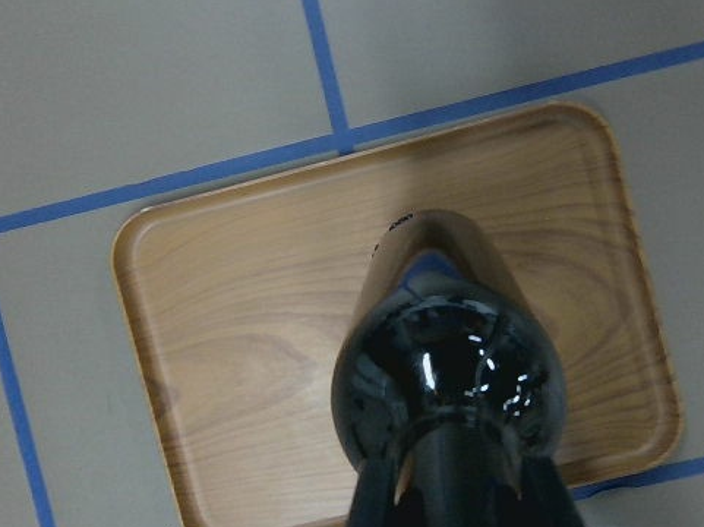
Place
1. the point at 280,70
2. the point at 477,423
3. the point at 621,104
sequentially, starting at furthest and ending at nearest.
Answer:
the point at 280,70
the point at 621,104
the point at 477,423

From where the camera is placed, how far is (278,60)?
40.9cm

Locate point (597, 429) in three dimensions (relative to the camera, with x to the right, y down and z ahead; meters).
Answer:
(0.146, 0.099, 0.395)

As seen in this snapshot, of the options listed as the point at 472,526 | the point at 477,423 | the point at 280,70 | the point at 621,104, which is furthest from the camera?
the point at 280,70

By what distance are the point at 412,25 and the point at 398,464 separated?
303 mm

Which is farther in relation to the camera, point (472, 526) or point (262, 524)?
point (262, 524)

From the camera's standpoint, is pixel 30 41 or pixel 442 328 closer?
pixel 442 328

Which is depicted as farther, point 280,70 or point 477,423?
point 280,70

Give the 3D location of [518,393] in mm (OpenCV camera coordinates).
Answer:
(45, 35, 179)

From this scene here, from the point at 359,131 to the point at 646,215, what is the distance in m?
0.177

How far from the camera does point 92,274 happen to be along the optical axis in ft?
1.414

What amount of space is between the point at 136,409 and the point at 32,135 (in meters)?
0.181

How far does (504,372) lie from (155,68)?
32.4 cm

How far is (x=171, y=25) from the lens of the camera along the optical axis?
1.366 ft

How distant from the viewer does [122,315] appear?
1.410 ft

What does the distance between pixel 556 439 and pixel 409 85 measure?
0.261 metres

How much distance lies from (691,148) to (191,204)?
299mm

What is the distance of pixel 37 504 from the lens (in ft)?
1.463

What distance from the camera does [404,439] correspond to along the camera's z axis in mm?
169

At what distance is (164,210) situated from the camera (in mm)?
422

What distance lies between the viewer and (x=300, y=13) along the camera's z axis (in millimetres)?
406

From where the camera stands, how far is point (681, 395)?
385 millimetres

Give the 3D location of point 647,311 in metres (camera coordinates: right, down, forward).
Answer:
(0.174, 0.028, 0.387)
